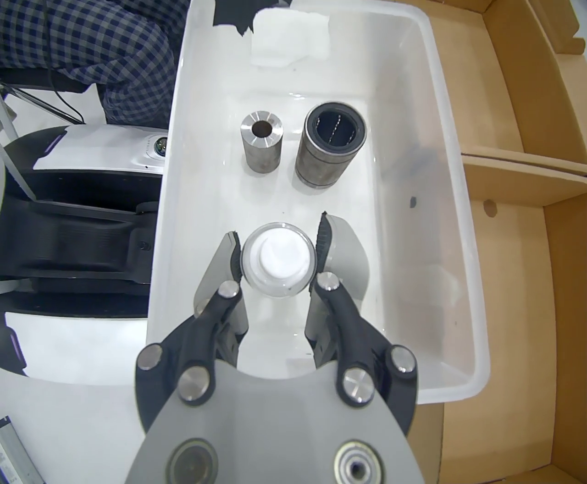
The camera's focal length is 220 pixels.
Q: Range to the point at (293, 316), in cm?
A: 21.9 cm
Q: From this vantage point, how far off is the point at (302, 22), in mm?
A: 181 mm
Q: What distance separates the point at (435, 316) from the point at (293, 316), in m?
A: 0.123 m
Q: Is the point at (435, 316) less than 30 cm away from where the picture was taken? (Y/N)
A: Y
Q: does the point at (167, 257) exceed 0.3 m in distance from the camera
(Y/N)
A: N
